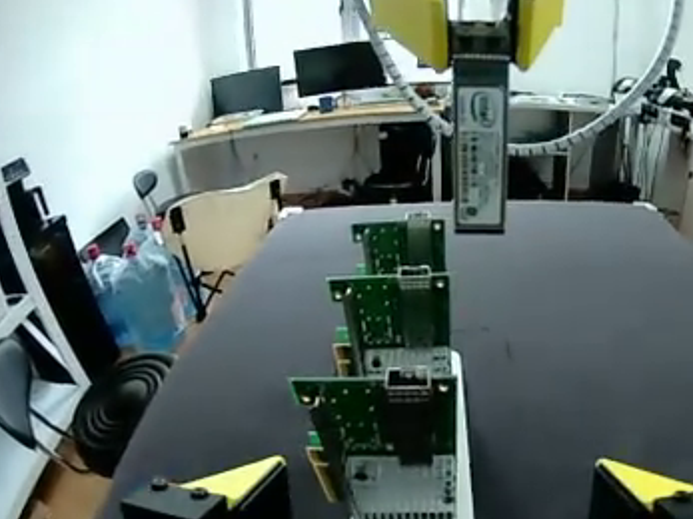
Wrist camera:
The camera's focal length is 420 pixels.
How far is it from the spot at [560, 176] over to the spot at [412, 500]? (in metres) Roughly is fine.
2.8 m
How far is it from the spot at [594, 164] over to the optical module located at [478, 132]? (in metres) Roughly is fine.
3.0 m
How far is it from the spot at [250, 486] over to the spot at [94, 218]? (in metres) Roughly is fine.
2.5 m
